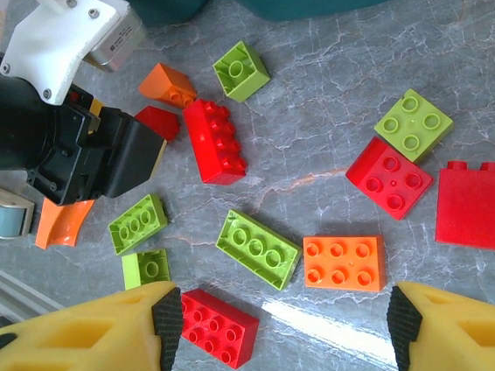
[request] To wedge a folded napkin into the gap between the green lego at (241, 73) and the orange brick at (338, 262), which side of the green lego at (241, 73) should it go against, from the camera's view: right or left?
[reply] Right.
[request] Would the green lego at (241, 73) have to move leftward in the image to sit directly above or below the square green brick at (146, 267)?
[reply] Yes.
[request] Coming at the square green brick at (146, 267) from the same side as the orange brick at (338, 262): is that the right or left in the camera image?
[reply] Right.
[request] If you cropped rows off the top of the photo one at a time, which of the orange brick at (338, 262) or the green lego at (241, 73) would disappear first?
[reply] The green lego.
